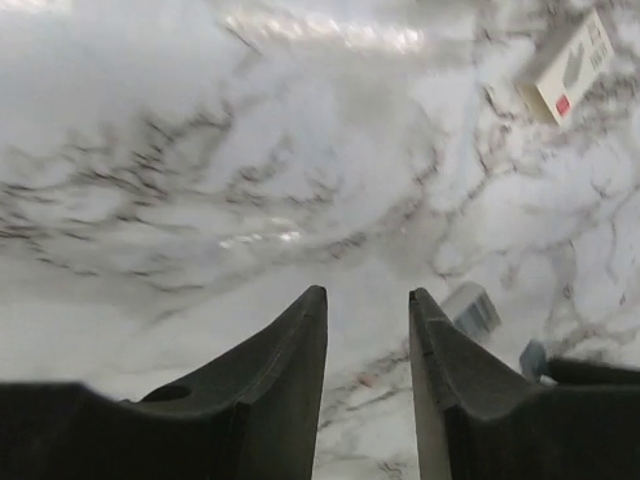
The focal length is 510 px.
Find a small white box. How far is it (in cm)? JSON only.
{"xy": [557, 78], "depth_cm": 25.9}
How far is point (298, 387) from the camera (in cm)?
9.7
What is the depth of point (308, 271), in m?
0.233
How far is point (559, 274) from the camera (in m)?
0.332
